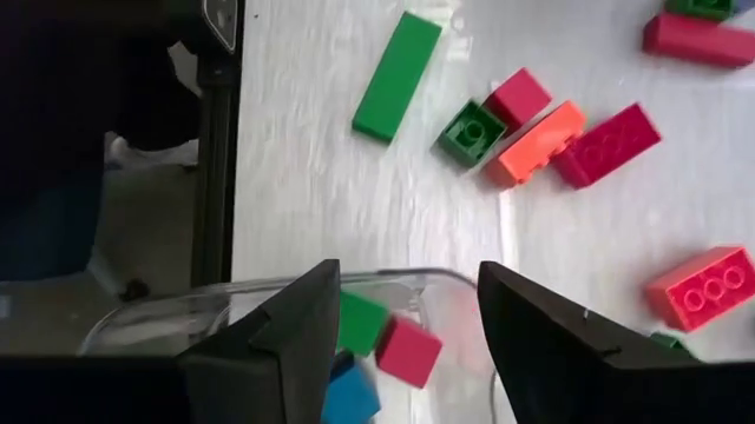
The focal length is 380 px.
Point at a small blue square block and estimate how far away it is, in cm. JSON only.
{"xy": [352, 402], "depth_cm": 21.6}
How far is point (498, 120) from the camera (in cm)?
25.1
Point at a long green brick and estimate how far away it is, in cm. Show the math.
Location: (386, 99)
Endpoints: (377, 69), (415, 86)
Span in pixels = √((415 - 377)² + (86 - 69)²) = 42 px
Actual span ≈ 2.9 cm
Depth = focal length · actual span / span in pixels = 380 · 2.9 / 42 = 26.2 cm
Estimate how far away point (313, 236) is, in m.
0.259
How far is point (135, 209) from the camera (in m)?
1.011
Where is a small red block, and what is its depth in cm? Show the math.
Location: (407, 351)
Endpoints: (395, 376), (420, 327)
Span in pixels = √((420 - 395)² + (376 - 327)²) = 55 px
Actual span ≈ 3.2 cm
Depth = focal length · actual span / span in pixels = 380 · 3.2 / 55 = 22.1 cm
